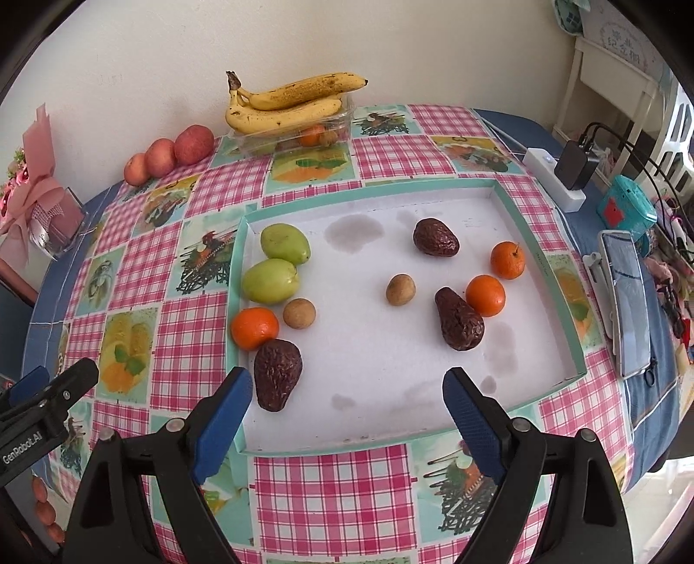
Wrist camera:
1. Distance of the spot at <400, 222> from the lens?
a. 11cm
b. 17cm
c. 27cm
c.
2. Tell me how far it is between the spot at <349, 262> and the spot at <506, 278>.
a. 16cm
b. 31cm
c. 60cm
d. 118cm
a.
3. What's the range from the camera to the spot at <525, 267>?
a. 23cm
b. 3cm
c. 12cm
d. 6cm
a.
